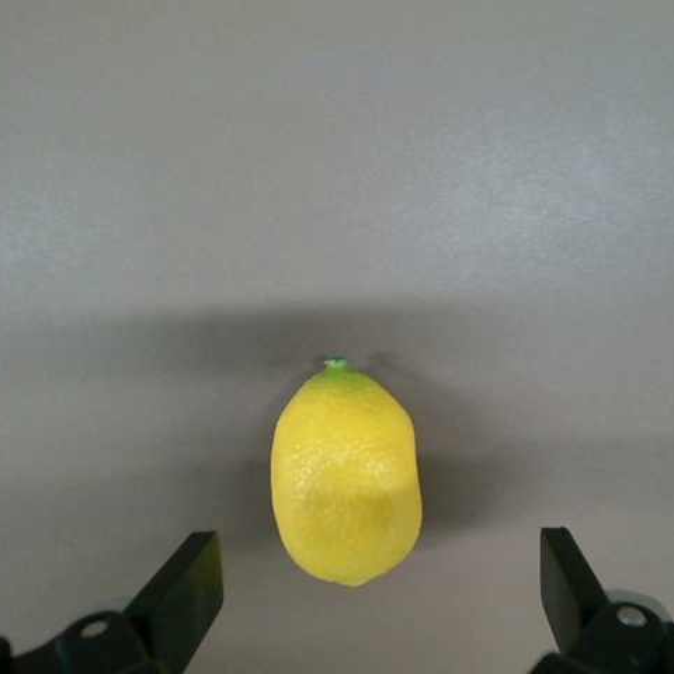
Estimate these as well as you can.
1. Check whether the width of the lemon seen at column 346, row 475 is under 2 cm.
No
